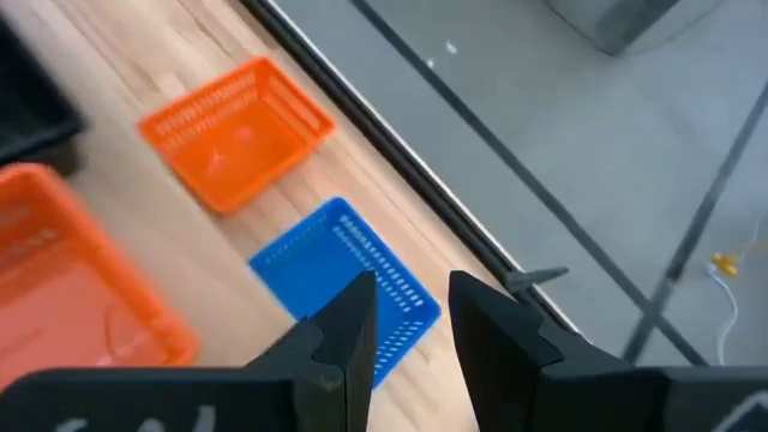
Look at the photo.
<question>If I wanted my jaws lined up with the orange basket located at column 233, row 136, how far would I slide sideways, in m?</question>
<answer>Left: 0.178 m.</answer>
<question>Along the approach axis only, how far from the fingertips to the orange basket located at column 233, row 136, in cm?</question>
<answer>34.7 cm.</answer>
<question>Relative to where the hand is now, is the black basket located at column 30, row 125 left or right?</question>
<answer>Left.</answer>
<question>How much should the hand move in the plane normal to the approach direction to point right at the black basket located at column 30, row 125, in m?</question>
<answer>Left: 0.224 m, up: 0.027 m.</answer>
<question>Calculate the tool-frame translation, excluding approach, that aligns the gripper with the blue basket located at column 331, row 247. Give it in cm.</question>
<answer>Left: 6.5 cm, down: 12.3 cm.</answer>
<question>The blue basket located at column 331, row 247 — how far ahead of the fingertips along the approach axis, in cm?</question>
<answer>29.1 cm.</answer>
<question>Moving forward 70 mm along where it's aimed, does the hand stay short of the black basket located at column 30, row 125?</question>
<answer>Yep.</answer>
